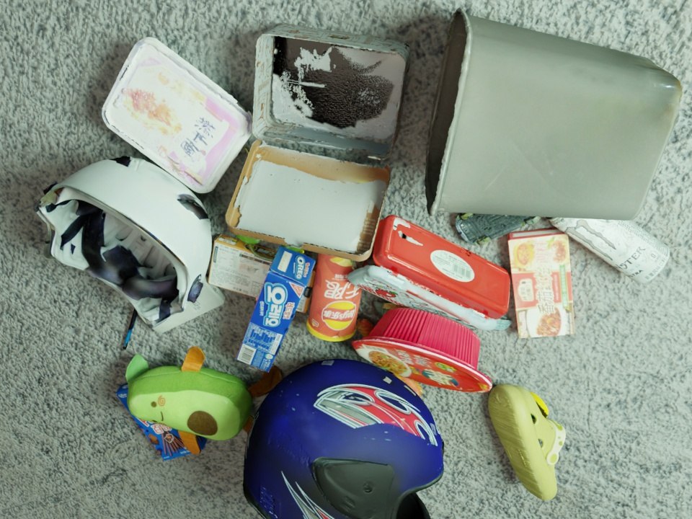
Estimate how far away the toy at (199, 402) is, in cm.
104.4
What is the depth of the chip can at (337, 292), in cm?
89.8
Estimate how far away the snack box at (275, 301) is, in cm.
92.7
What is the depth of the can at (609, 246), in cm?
81.5
